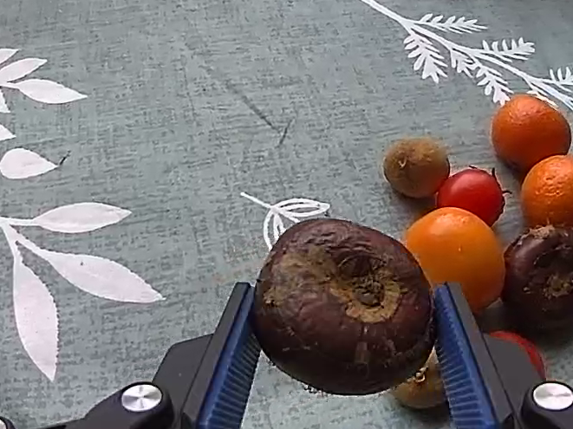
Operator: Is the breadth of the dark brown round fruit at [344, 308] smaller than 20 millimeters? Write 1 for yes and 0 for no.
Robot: 0
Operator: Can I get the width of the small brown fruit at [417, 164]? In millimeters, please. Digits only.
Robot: 28
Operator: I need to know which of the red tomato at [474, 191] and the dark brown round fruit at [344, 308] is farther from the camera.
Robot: red tomato
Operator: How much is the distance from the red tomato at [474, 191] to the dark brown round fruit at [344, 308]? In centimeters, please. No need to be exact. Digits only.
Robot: 12
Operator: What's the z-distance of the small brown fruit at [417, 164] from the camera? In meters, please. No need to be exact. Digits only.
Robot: 0.22
